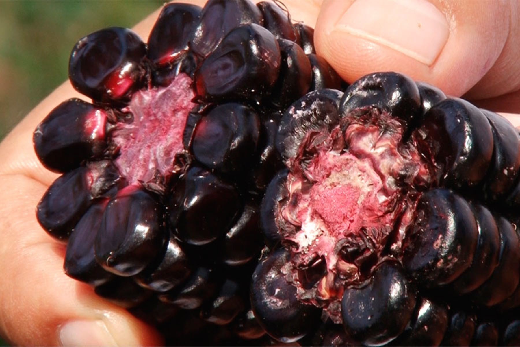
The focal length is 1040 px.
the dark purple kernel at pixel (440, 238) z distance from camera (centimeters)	13.0
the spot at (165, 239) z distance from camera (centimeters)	14.8
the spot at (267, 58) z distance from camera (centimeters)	14.5
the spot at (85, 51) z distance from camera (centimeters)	15.8
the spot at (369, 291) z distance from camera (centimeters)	13.4
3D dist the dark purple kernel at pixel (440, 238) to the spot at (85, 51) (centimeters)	6.2
